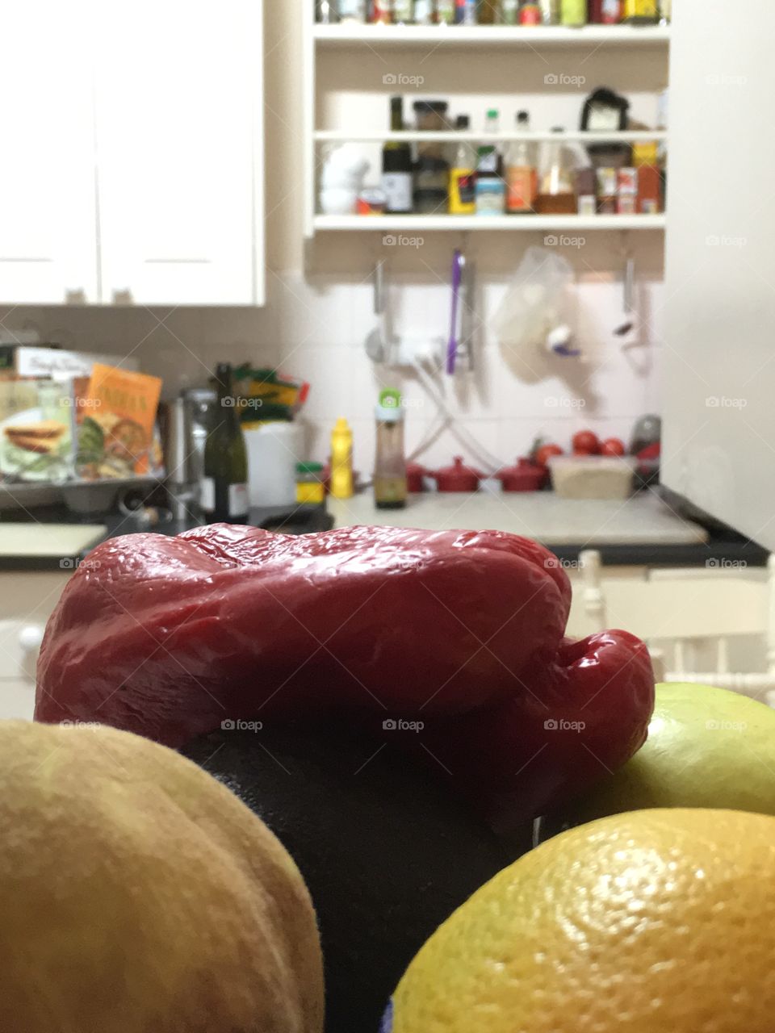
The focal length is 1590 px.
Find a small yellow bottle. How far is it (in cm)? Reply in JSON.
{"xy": [341, 460], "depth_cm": 333.6}
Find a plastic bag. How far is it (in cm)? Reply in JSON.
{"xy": [535, 303], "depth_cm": 335.6}
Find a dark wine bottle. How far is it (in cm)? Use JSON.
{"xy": [224, 457], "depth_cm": 310.8}
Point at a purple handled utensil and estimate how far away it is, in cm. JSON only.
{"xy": [454, 312], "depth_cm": 335.4}
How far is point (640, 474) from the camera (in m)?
3.293
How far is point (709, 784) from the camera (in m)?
1.425
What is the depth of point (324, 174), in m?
3.235
